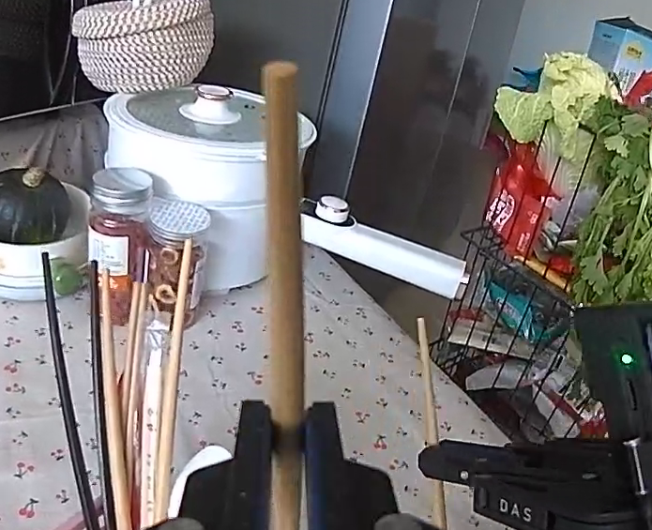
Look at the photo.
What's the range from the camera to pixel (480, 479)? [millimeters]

about 253 mm

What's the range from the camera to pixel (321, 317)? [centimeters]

about 64 cm

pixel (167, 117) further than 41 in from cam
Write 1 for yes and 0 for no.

0

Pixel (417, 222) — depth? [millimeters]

about 1253 mm

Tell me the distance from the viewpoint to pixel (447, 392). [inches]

about 22 in

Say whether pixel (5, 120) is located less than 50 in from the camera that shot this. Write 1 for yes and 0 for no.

1

